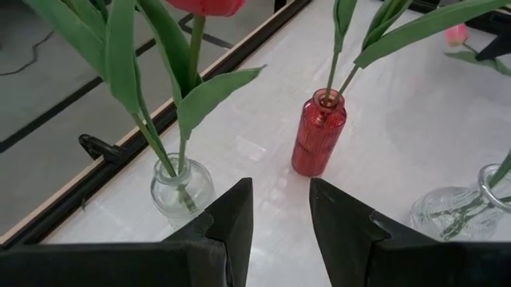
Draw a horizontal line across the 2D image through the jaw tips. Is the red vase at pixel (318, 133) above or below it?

above

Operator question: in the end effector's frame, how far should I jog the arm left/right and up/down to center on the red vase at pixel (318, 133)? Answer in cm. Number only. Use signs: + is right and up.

+5.9, -3.3

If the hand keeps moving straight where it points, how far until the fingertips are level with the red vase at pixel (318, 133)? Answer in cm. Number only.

18.9

